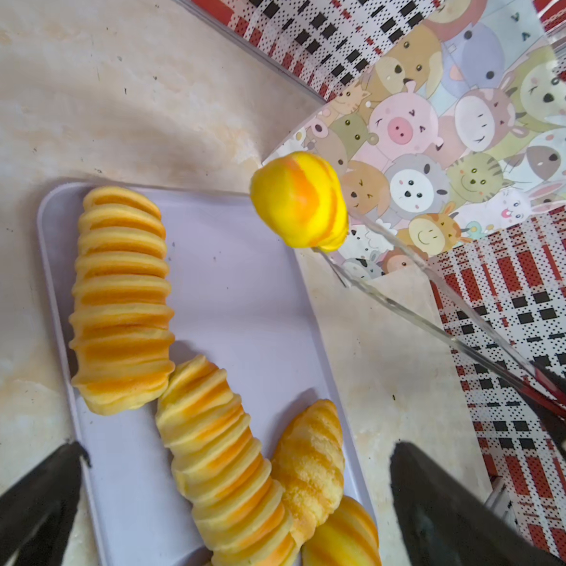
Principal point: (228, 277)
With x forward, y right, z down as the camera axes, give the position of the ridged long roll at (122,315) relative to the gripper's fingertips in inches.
(4.4, -2.8, -1.1)

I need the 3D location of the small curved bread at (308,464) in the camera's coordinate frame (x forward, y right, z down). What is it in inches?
(10.7, 2.4, 5.8)

